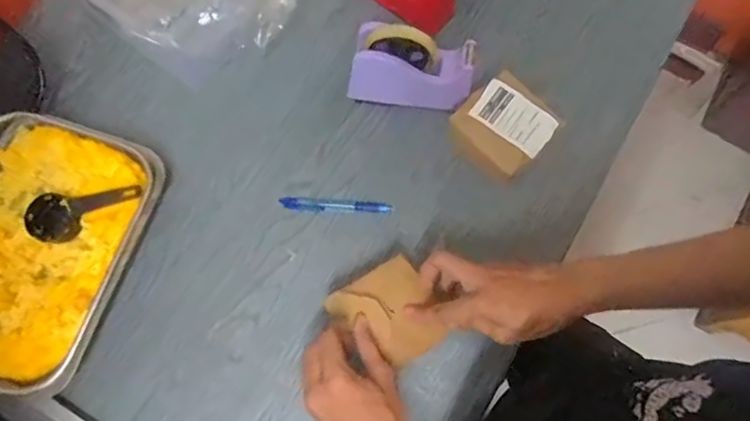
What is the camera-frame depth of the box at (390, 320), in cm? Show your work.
Edges: (362, 275), (414, 358)
Physical size across the view ≈ 10.2 cm
Size in the image = √((414 - 362)² + (358 - 275)²) = 98 px
Focal length ≈ 530 px
Depth = focal length · physical size / size in the image = 530 · 10.2 / 98 = 55.2 cm
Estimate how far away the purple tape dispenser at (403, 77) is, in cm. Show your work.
Edges: (352, 59), (472, 81)
Physical size across the view ≈ 15.1 cm
Size in the image = √((472 - 352)² + (81 - 59)²) = 122 px
Depth = focal length · physical size / size in the image = 530 · 15.1 / 122 = 65.6 cm
